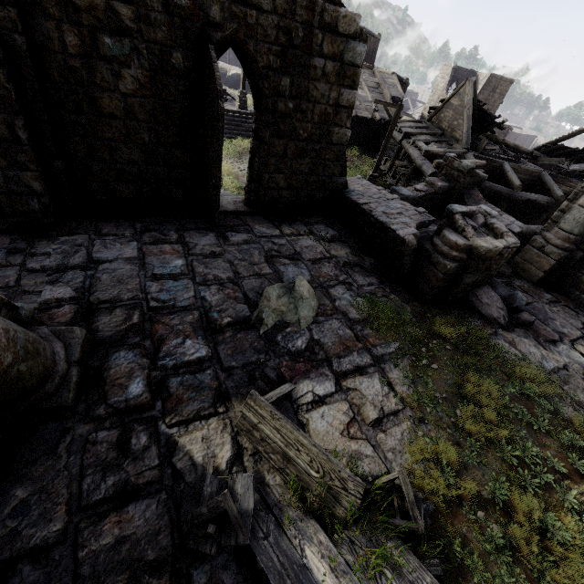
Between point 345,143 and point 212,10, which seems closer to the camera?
point 212,10

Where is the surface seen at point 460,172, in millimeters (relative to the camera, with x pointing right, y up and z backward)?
(6694, 4771, -11609)

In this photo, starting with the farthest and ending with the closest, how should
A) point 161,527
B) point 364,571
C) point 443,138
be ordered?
point 443,138
point 161,527
point 364,571

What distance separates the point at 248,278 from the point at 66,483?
175 inches

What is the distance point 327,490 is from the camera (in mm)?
3498

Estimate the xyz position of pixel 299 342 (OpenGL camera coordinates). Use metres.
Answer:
(0.15, -0.96, -5.55)

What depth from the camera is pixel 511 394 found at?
18.1 ft

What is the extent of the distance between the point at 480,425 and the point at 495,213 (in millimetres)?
5155

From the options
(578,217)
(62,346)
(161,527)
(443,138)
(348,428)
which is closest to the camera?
(161,527)

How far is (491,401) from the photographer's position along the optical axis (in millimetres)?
5090

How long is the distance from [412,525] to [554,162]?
2320 centimetres

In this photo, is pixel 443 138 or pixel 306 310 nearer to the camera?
pixel 306 310

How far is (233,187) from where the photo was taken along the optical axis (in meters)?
14.6

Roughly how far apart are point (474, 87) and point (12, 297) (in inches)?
978

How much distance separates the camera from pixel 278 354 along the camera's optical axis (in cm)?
523

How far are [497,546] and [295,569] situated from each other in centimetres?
272

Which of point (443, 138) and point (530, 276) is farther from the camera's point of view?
point (443, 138)

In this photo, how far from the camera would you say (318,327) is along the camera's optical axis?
235 inches

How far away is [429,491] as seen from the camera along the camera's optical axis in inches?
156

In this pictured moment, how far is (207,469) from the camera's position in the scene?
3.58 meters

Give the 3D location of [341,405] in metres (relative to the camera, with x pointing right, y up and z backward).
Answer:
(0.81, -1.85, -4.75)

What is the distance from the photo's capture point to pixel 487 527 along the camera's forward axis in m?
3.83

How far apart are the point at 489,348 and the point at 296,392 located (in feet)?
15.8
